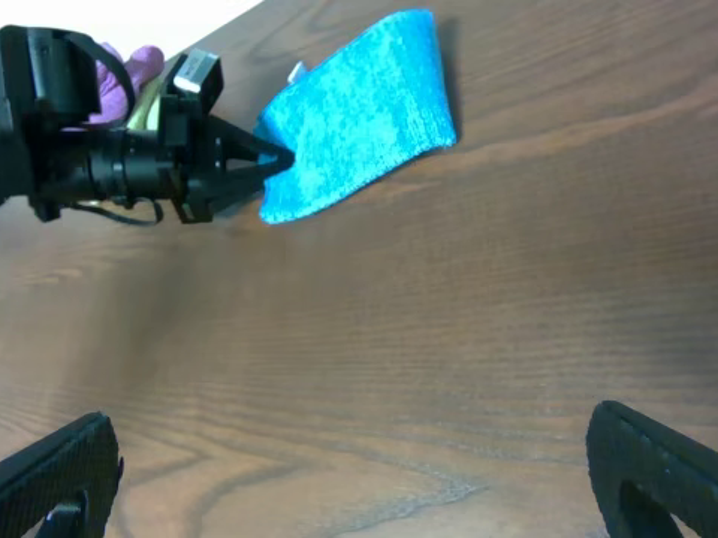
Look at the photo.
**Give me the range from the camera to pixel (241, 393). Roughly is fine. Answer in a sentence.**
I'd say 33 centimeters.

**Q: distance between pixel (86, 45) and pixel (241, 393)? Roughly is fine. Tell me briefly.**
Straight line: 28 centimeters.

**Pixel (349, 396) closer than 55 centimeters to the lens?**
Yes.

**What is the depth separation between pixel (81, 142) and pixel (51, 245), the farther of the two? Roughly is fine. Answer in a sentence.**
The gap is 30 centimeters.

**Does pixel (86, 45) appear closer to the camera than pixel (253, 498) in this picture?**
No.

